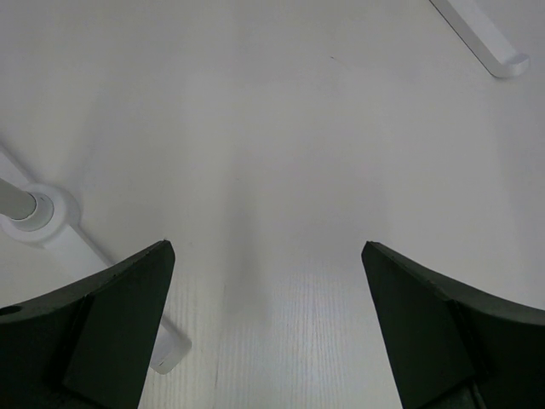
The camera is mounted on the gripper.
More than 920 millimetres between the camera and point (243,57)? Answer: nope
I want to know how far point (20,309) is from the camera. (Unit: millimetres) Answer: Depth: 75 millimetres.
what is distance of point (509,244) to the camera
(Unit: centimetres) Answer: Point (509,244) sits about 36.2 centimetres away.
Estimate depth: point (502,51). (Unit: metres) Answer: 0.399 metres or so.
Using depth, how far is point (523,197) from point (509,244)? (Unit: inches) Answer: ~2.4 inches
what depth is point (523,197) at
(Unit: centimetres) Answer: Close to 37.7 centimetres.
